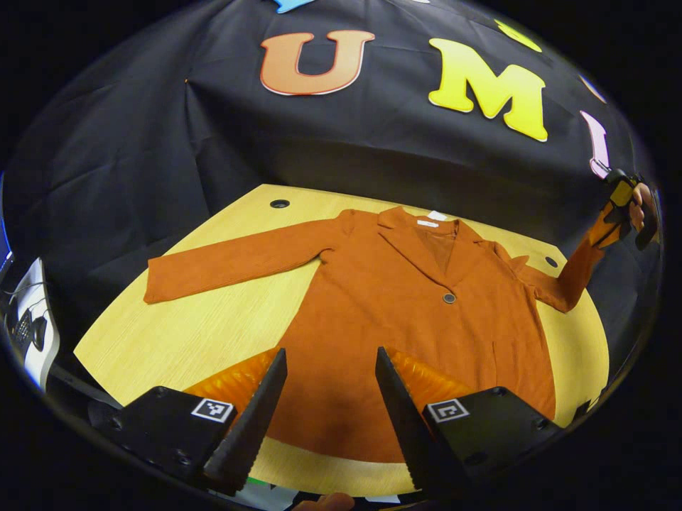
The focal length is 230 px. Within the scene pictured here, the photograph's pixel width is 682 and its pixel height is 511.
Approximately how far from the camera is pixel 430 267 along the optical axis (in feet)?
1.283

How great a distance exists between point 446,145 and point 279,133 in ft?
1.412

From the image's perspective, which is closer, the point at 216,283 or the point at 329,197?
the point at 216,283

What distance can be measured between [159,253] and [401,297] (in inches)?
31.93

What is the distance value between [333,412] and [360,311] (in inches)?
6.40

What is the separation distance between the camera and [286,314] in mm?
301

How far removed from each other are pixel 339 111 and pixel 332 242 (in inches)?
14.43

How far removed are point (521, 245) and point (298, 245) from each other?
0.621 m

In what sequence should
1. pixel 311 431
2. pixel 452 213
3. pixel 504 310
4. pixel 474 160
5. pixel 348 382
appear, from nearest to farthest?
pixel 311 431 → pixel 348 382 → pixel 504 310 → pixel 474 160 → pixel 452 213

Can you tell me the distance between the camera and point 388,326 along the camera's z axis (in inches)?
11.38

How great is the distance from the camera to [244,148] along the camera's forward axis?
57.2cm

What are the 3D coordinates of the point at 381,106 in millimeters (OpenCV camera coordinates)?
(97, -394, 416)

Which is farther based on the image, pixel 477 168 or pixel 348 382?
pixel 477 168

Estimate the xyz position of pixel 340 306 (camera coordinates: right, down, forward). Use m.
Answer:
(0.000, 0.083, 0.314)

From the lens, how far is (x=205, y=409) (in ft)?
0.188

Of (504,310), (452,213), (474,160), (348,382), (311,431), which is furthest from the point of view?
(452,213)

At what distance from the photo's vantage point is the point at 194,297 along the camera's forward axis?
11.80 inches

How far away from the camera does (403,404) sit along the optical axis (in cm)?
8.2

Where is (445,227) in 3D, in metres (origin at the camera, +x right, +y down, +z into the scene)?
(0.264, -0.082, 0.531)

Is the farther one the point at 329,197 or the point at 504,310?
the point at 329,197

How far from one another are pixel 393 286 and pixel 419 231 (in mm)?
219

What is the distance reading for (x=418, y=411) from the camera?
7.1 centimetres

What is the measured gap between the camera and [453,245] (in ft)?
1.517
